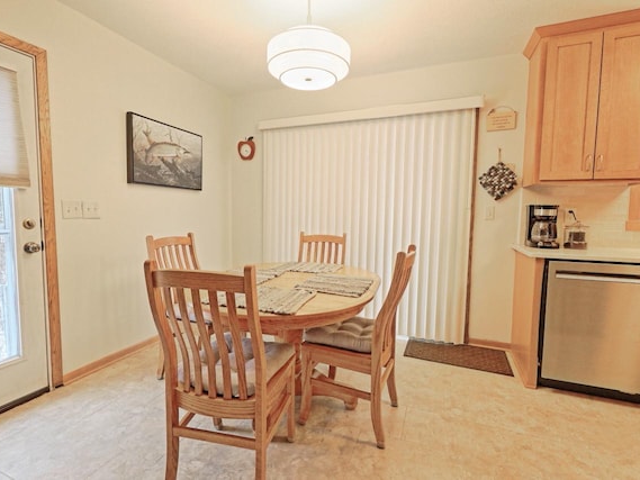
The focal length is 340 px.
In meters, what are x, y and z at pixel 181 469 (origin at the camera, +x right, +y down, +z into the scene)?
(-0.60, 0.99, 1.43)

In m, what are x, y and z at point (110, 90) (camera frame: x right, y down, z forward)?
(-1.47, -1.05, 2.31)

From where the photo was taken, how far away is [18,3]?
177 cm

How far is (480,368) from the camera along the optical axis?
248 centimetres

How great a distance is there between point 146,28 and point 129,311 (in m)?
2.04

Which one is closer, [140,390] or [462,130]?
[140,390]

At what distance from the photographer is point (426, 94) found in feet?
9.43

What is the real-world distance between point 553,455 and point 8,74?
333 cm

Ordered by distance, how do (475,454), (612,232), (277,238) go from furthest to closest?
(277,238)
(612,232)
(475,454)

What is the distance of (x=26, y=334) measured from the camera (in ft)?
6.17

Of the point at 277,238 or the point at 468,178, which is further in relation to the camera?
the point at 277,238

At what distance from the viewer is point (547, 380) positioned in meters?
2.19

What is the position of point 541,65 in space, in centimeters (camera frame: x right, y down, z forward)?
(147, -116, 230)

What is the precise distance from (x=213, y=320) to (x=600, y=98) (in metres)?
2.64

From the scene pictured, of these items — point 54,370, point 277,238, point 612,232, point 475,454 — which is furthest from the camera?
point 277,238

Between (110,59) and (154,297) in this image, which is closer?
(154,297)

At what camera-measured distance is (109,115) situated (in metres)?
2.31

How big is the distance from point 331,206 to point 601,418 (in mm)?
2359

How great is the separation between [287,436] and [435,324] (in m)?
1.78

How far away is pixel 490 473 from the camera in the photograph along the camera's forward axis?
1475mm

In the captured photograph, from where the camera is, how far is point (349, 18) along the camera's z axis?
2134mm

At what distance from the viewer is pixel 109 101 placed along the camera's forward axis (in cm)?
231

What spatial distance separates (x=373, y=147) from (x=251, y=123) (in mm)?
1351
